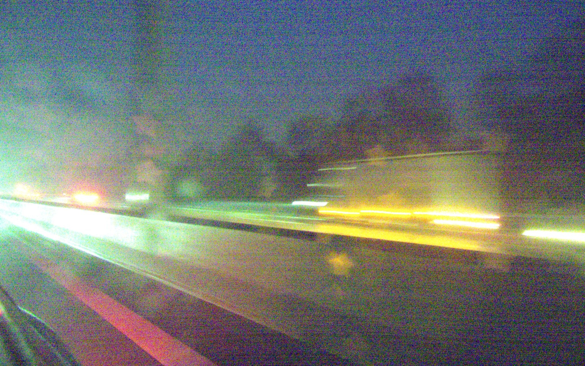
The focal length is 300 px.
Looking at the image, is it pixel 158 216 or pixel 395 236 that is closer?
pixel 158 216

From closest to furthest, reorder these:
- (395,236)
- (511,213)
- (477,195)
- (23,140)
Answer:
(23,140), (511,213), (477,195), (395,236)

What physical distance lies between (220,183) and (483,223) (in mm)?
13408

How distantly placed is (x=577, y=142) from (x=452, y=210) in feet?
78.2

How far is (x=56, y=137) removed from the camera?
1.27 meters

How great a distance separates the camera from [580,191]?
2461 centimetres

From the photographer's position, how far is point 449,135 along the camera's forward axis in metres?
13.5

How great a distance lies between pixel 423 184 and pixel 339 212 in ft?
16.1

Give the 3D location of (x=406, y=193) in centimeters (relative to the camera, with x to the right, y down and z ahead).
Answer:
(574, 52, 1472)

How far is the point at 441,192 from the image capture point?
1373 centimetres

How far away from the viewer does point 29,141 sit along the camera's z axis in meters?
4.15

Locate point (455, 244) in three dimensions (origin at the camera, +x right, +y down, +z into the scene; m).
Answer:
(7.31, 2.64, 13.29)

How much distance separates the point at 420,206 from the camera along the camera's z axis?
14.3 meters

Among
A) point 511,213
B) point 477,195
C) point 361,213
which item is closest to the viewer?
point 511,213

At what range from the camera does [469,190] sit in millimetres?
12978

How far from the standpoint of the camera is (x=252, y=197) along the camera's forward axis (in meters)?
45.5

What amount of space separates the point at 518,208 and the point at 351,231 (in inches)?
296

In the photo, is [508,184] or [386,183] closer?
[508,184]

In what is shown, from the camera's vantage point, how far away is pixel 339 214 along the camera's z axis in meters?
17.4

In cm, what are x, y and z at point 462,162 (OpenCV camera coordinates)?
(760, -83, 1322)

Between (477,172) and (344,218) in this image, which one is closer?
(477,172)

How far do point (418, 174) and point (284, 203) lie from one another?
2761cm

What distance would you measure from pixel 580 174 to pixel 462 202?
22.3 meters
